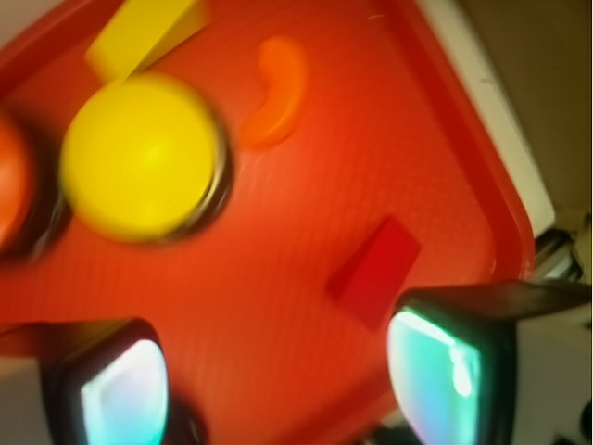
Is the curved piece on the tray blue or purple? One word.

Orange

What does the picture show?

A blurry close view shows gripper fingers above a red tray holding a round yellow-topped object, a curved orange piece and some blocks.

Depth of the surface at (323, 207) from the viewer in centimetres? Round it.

19

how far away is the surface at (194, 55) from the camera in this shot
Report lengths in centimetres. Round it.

17

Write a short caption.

A robot gripper hovers over a tray of colorful objects.

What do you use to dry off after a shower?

A towel

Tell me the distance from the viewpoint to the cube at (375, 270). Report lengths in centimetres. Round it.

18

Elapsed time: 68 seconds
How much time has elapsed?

68 seconds

